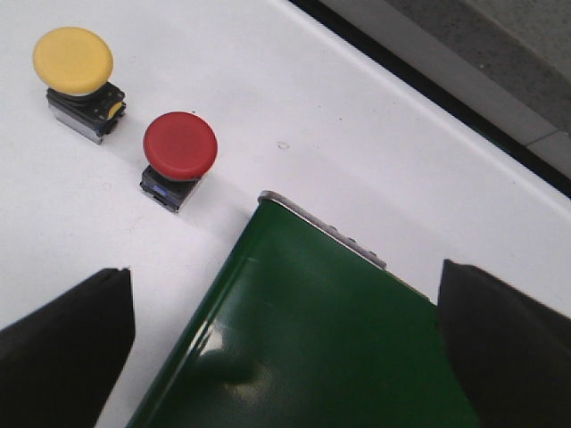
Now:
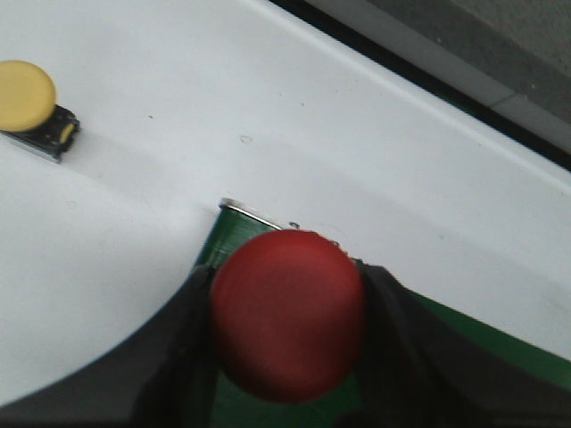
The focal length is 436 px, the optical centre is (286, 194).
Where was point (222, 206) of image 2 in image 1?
[262, 199]
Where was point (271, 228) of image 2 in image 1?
[312, 228]
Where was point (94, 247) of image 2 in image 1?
[122, 231]
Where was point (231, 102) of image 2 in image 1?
[273, 109]
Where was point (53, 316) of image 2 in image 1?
hidden
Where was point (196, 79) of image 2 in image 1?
[242, 83]
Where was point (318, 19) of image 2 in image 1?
[363, 42]
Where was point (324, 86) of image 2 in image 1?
[364, 105]
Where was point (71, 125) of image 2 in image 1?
[120, 103]
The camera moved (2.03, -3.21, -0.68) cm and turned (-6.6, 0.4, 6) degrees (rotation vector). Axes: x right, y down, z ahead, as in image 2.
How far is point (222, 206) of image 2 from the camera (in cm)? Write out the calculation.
Same point in image 1: (262, 199)
Lens distortion: small
With the camera's turn undone = (262, 199) rotated by (6.6, -0.4, -6) degrees = (257, 151)
Parallax in y = 151 - 206 = -55 px
Pixels from centre = 151 - 194 = -43 px
Depth = (focal length * move down - pixels from centre * move ahead) / parallax = (436 * (-3.21) - (-43) * (-0.68)) / (-55) = (-1399.56 - 29.24) / (-55) = -1428.8 / (-55) = 26.0 cm
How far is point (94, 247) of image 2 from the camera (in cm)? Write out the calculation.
Same point in image 1: (122, 231)
Lens distortion: small
With the camera's turn undone = (122, 231) rotated by (6.6, -0.4, -6) degrees = (122, 198)
Parallax in y = 198 - 247 = -49 px
Pixels from centre = 198 - 194 = 4 px
Depth = (focal length * move down - pixels from centre * move ahead) / parallax = (436 * (-3.21) - 4 * (-0.68)) / (-49) = (-1399.56 - (-2.72)) / (-49) = -1396.84 / (-49) = 28.5 cm
